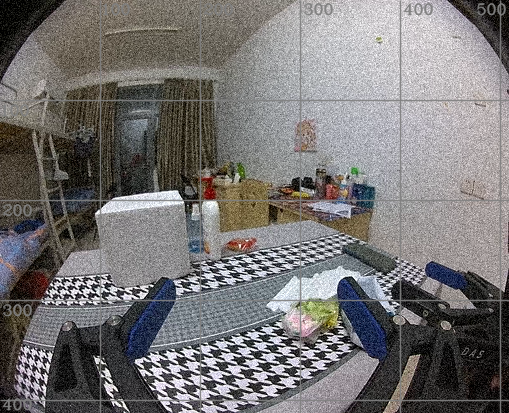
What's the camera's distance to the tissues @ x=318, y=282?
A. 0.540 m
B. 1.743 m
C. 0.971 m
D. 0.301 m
D.
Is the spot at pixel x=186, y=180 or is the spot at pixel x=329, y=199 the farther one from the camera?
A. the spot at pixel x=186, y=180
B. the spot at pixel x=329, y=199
A.
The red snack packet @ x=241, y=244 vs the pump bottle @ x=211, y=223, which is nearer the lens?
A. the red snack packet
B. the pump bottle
B.
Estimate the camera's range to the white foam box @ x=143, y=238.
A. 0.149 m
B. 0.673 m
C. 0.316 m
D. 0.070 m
C.
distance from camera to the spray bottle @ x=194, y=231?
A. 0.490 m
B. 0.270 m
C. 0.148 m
A.
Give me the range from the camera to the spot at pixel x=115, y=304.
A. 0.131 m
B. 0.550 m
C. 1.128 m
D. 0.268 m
D.
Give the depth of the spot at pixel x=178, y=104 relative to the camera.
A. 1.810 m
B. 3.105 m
B.
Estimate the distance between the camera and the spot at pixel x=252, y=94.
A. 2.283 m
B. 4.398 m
A.
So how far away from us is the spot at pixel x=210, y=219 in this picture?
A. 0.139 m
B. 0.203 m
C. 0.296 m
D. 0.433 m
D.
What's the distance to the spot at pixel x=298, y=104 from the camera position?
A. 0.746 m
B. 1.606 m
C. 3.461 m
B.
